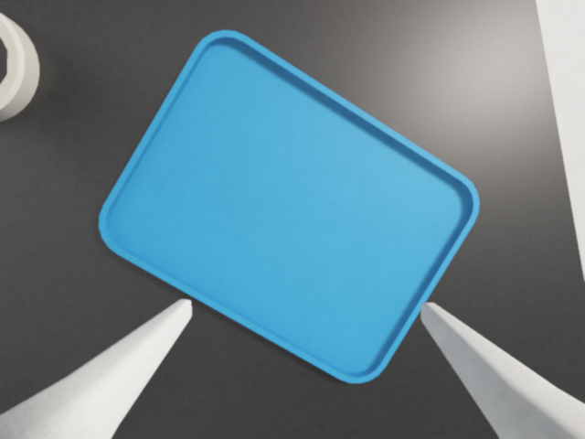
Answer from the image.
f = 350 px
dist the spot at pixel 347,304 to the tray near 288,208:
10.0 cm.
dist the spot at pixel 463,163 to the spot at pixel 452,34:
11.2 cm.
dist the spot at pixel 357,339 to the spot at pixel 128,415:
21.4 cm.
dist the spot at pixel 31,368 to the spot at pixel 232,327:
17.5 cm.
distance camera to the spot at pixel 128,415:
31.3 cm.
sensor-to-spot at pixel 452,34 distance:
30.9 cm.
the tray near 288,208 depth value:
30.7 cm.
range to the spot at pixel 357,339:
31.8 cm.
